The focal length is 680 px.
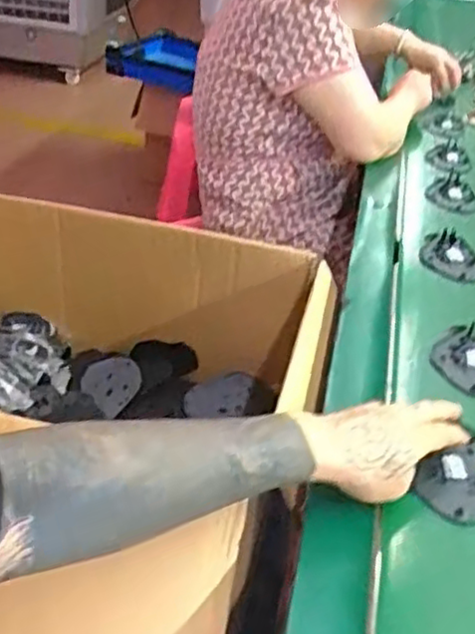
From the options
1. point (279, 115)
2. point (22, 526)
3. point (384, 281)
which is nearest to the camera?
point (22, 526)

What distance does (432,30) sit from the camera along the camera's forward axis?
237.6 cm

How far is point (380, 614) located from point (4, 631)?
271 millimetres

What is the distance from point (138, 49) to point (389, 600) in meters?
2.51

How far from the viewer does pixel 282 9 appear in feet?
3.53

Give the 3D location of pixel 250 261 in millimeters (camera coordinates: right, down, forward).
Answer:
(16, -71, 874)

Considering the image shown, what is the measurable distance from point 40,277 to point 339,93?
569 mm

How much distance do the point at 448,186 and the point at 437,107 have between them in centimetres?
45.6

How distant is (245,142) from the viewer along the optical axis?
1.20 metres

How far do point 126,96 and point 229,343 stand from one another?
6.527ft

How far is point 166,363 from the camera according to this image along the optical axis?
3.274ft

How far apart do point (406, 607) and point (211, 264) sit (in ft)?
1.70

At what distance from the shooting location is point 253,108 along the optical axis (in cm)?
115.5

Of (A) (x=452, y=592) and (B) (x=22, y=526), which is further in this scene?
(A) (x=452, y=592)

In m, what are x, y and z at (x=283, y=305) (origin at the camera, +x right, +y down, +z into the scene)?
(0.060, -0.015, 0.911)

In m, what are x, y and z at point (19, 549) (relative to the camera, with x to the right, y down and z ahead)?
(-0.119, 0.127, 0.368)

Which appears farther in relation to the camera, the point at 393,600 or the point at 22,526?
the point at 393,600

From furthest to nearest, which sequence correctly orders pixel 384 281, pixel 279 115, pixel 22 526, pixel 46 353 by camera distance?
pixel 279 115, pixel 46 353, pixel 384 281, pixel 22 526

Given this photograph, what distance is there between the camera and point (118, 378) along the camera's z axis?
970 millimetres

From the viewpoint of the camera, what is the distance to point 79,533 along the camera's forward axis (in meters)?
0.39

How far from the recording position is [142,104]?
263.4 centimetres

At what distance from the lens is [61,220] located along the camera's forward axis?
3.092 feet

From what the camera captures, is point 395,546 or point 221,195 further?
point 221,195
